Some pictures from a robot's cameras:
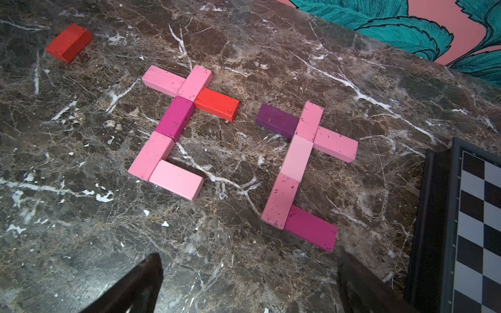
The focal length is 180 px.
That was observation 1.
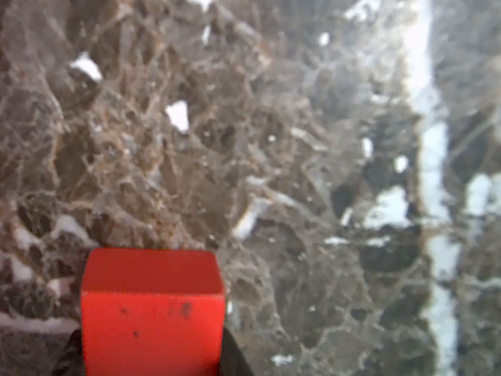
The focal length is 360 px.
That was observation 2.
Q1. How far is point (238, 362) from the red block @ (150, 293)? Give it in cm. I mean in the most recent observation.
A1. 2.4 centimeters

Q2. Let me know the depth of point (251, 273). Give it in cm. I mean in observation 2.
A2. 9.5 centimeters

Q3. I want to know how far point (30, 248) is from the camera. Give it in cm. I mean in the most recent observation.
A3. 8.0 centimeters

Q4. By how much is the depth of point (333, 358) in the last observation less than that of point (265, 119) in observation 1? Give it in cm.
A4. 14.4 centimeters

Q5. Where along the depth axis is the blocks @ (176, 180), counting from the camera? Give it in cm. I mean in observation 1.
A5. 22.0 centimeters

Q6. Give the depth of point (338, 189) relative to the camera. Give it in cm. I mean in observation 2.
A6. 8.8 centimeters

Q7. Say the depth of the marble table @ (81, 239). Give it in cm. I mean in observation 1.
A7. 20.4 centimeters

